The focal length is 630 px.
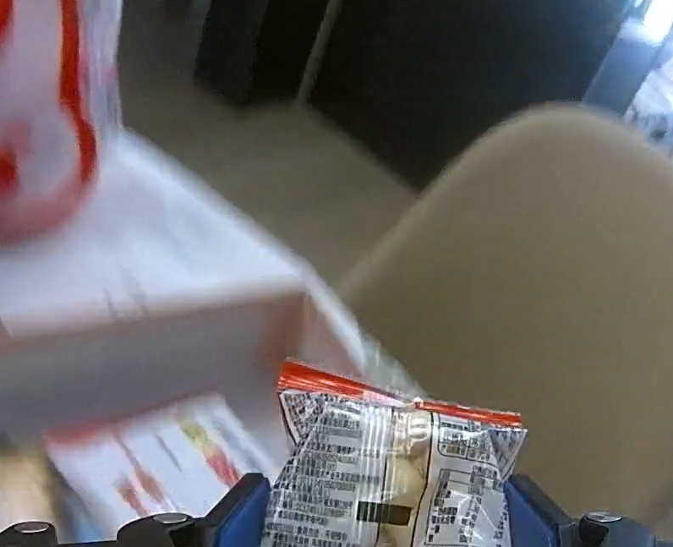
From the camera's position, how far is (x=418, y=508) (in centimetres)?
13.1

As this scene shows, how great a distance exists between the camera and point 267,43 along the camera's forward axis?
220.2 cm

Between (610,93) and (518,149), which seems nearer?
(518,149)

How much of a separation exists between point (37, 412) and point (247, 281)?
159 mm

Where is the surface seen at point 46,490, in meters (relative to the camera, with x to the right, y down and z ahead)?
(-0.126, 0.090, 0.240)

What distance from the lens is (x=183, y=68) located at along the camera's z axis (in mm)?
2476

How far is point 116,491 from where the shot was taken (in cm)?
22.7

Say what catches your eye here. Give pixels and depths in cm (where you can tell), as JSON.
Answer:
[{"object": "beige chair", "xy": [583, 303], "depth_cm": 59.4}, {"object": "small clear snack packet", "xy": [393, 514]}, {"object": "open cardboard box", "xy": [110, 345], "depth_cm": 28.0}]

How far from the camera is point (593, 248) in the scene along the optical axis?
592mm

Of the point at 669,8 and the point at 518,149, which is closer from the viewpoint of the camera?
the point at 518,149

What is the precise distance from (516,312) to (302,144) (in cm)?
174.5

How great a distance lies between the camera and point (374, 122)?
7.625ft

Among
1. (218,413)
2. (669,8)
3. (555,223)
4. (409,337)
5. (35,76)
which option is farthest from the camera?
(669,8)

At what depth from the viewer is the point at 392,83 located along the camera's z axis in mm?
2215

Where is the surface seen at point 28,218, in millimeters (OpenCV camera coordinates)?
(-189, -37, 356)

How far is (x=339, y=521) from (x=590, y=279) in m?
0.528

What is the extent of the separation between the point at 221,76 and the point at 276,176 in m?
0.558

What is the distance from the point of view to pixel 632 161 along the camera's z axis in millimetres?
582
